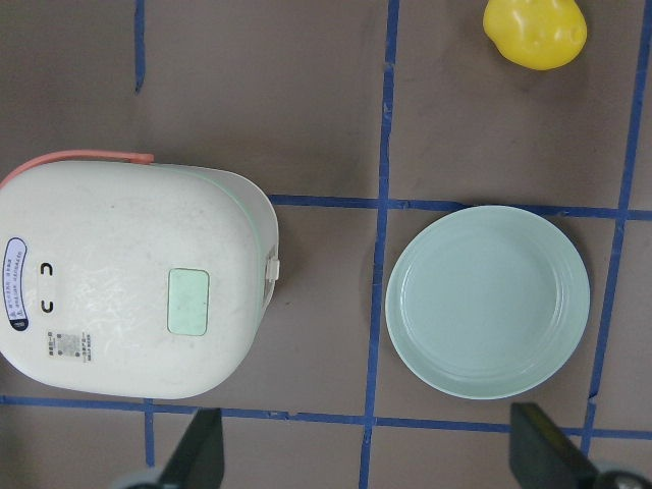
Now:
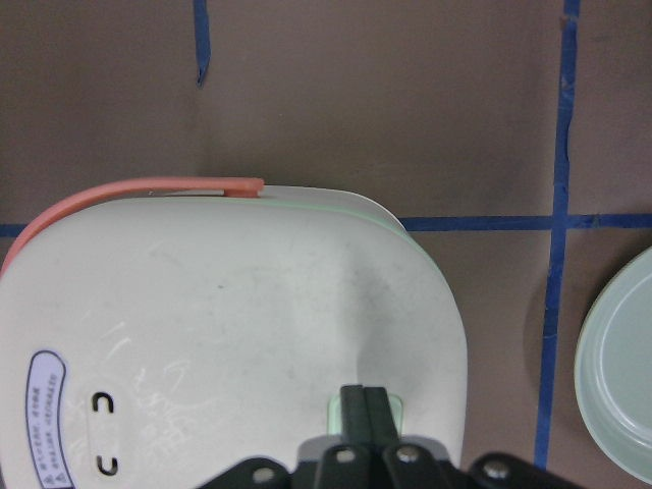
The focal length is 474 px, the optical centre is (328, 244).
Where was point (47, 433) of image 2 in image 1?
[14, 286]
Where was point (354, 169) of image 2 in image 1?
[243, 158]
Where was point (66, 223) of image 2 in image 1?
[32, 169]
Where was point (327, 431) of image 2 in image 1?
[168, 288]
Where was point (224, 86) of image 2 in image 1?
[155, 95]
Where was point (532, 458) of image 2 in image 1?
[365, 374]
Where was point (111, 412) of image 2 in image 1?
[51, 274]
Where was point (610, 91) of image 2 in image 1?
[416, 115]
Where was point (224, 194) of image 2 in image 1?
[128, 161]
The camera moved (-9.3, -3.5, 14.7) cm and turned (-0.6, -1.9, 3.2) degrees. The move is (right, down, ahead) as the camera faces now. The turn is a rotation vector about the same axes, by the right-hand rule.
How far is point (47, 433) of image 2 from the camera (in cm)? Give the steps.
Match in image 1: (14, 286)
Lens distortion: small
Corrected for the turn = (14, 286) rotated by (0.6, 1.9, -3.2) degrees = (39, 297)
Shift in y = 297 - 433 = -136 px
Pixels from centre = 297 - 244 = 53 px
Depth = (focal length · move down - pixels from centre · move ahead) / shift = (474 · (-3.5) - 53 · 14.7) / (-136) = (-1659 - 779.1) / (-136) = -2438.1 / (-136) = 17.9 cm
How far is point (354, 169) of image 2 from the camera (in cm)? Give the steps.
Match in image 1: (243, 158)
Lens distortion: small
Corrected for the turn = (243, 158) rotated by (0.6, 1.9, -3.2) degrees = (254, 158)
Shift in x = 254 - 354 = -100 px
Pixels from centre = 254 - 328 = -74 px
Depth = (focal length · move right - pixels from centre · move ahead) / shift = (474 · (-9.3) - (-74) · 14.7) / (-100) = (-4408.2 - (-1087.8)) / (-100) = -3320.4 / (-100) = 33.2 cm
